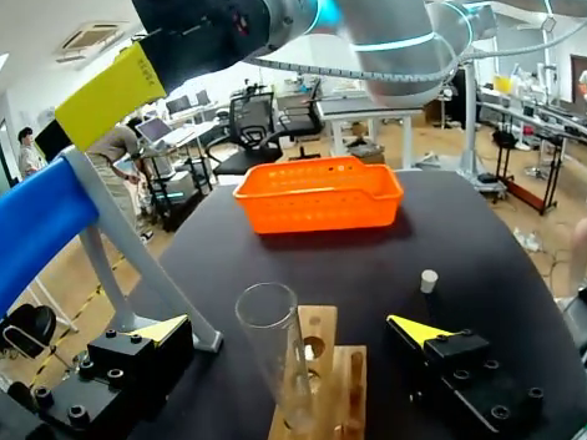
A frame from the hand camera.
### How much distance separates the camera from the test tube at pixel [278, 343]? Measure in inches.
3.3 in

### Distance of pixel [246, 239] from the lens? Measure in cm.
48.8 cm

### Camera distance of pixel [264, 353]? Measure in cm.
8.7 cm

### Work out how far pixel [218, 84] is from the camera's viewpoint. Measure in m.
4.707 m

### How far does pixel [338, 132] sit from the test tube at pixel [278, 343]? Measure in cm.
185.2 cm

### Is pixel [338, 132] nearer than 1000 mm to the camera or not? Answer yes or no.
no

